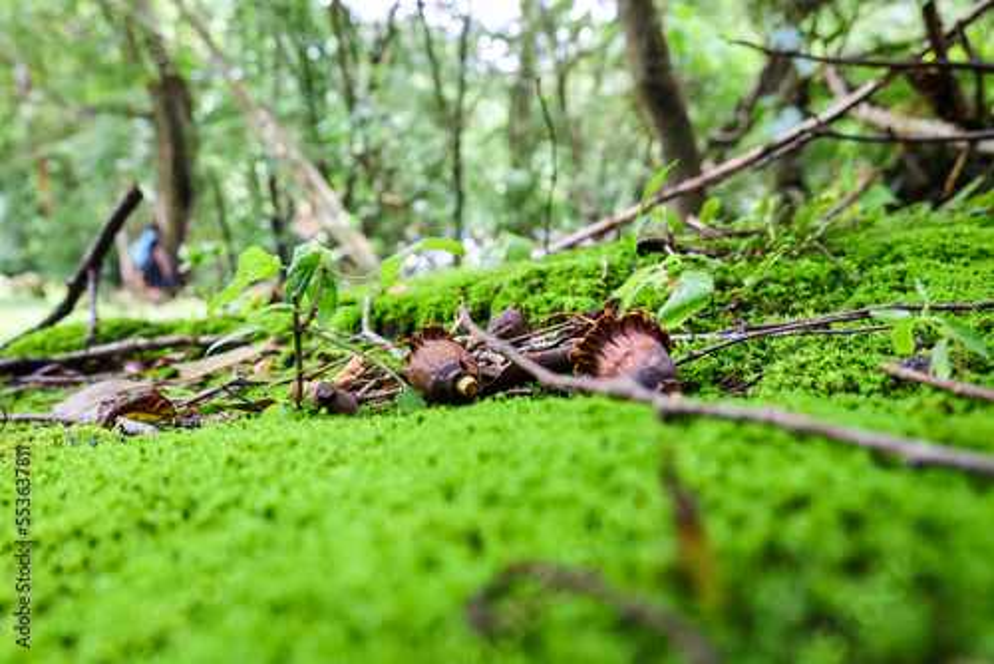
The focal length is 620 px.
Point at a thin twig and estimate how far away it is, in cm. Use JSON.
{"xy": [553, 164], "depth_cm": 46.0}
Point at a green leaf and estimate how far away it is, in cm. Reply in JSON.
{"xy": [416, 247], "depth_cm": 22.0}
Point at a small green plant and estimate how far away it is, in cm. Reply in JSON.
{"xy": [315, 299], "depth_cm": 23.8}
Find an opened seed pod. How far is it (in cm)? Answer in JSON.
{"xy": [629, 352], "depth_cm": 21.3}
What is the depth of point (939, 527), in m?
0.112
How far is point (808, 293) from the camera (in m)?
0.282
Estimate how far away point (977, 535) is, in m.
0.109
